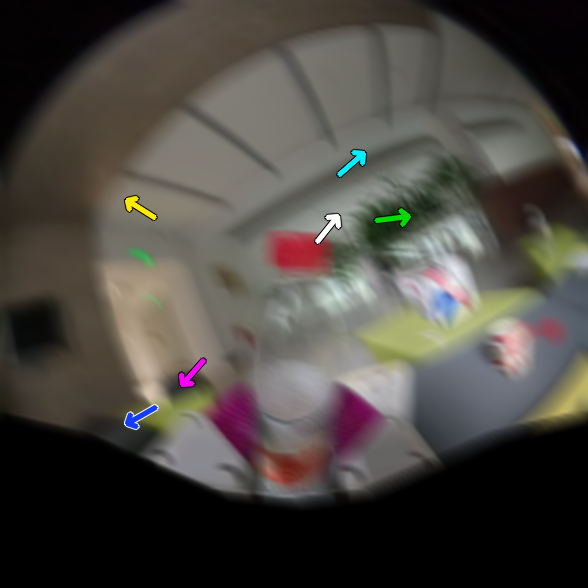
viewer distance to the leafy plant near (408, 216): 3.41 meters
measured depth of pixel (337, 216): 7.54 meters
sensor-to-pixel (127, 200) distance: 2.57 meters
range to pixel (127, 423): 1.12 meters
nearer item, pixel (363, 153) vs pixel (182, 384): pixel (182, 384)
